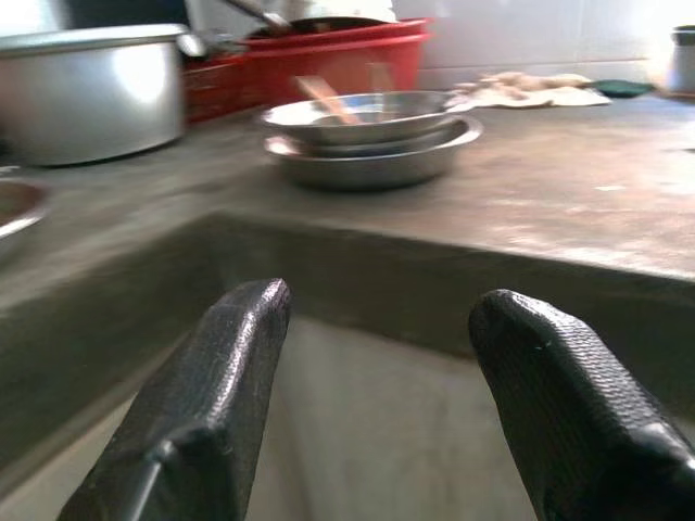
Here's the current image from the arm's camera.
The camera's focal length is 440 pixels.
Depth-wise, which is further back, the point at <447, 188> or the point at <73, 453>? Comparing the point at <73, 453> and the point at <447, 188>, the more distant object is the point at <447, 188>.
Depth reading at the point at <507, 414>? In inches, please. From where the picture was taken, the point at <507, 414> is about 3.2 in away.
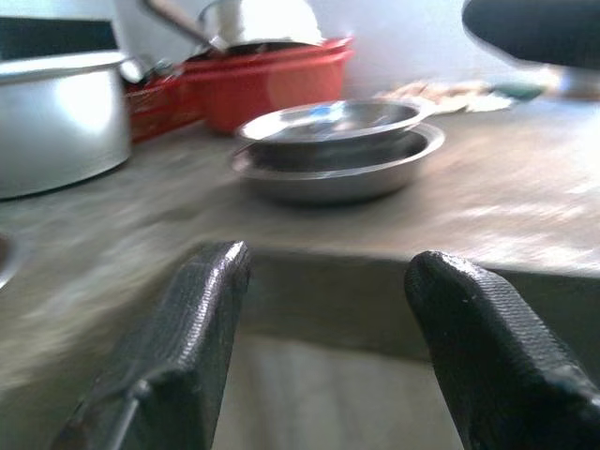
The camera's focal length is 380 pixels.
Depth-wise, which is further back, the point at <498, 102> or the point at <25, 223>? Comparing the point at <25, 223> and the point at <498, 102>, the more distant object is the point at <498, 102>.
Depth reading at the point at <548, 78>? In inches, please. From where the picture was taken, the point at <548, 78> is about 22.5 in away.
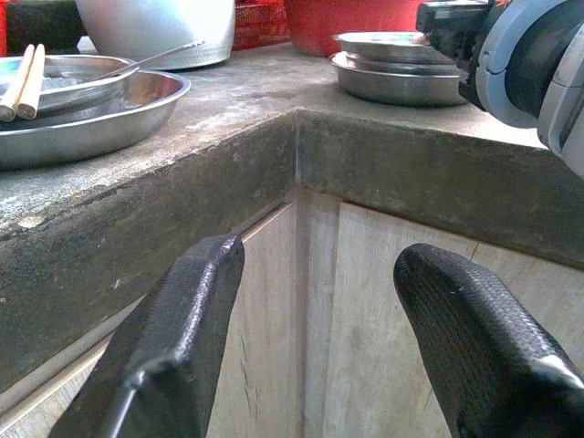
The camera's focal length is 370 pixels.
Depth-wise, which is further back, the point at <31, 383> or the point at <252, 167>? Comparing the point at <252, 167> and the point at <31, 383>, the more distant object is the point at <252, 167>.
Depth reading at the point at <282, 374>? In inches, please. From where the picture was taken, the point at <282, 374> is about 19.2 in away.
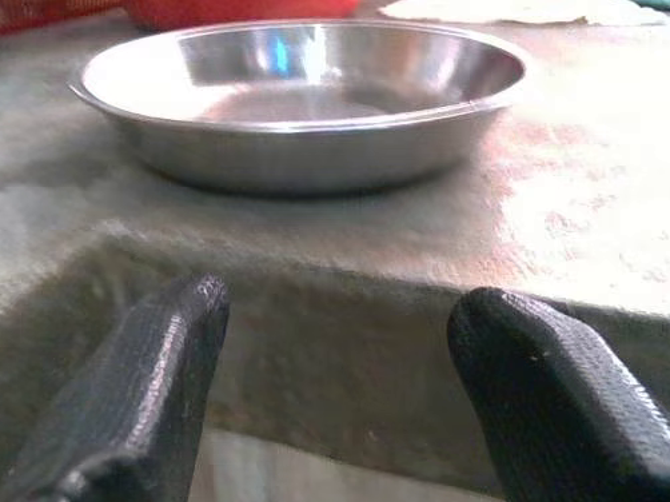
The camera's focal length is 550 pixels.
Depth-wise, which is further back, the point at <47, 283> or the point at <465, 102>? Comparing the point at <465, 102> and the point at <47, 283>, the more distant object is the point at <465, 102>.
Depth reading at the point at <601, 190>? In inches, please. From where the picture was taken, the point at <601, 190> is about 7.1 in away.
